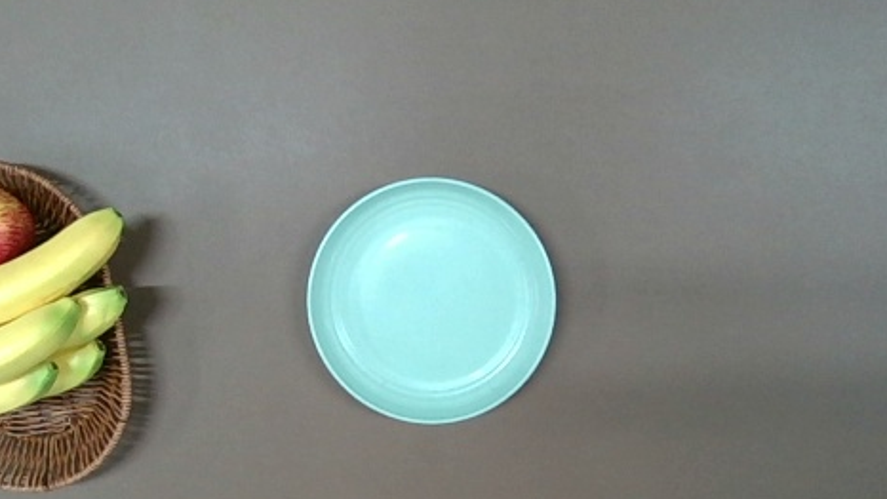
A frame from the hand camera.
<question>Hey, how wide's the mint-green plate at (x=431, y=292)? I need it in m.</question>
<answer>0.198 metres.</answer>
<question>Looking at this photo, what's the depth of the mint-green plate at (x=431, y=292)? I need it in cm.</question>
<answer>60.9 centimetres.</answer>
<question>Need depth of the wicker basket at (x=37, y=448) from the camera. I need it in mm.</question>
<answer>641 millimetres.</answer>
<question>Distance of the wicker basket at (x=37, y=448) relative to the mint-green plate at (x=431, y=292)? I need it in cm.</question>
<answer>37.0 centimetres.</answer>
